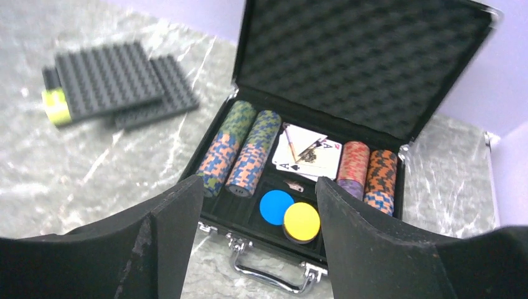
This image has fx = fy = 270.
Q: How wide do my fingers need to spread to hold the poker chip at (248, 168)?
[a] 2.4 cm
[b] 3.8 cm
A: b
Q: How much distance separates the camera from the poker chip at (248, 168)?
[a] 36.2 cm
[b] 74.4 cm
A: a
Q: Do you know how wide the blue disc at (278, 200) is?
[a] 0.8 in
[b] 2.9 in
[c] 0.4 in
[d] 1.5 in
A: d
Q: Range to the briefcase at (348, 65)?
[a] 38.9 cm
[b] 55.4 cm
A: a
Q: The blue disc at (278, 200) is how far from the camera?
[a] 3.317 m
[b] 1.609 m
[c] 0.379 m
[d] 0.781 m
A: c
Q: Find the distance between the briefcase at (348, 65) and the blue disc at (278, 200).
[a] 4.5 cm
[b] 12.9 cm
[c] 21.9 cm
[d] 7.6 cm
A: c
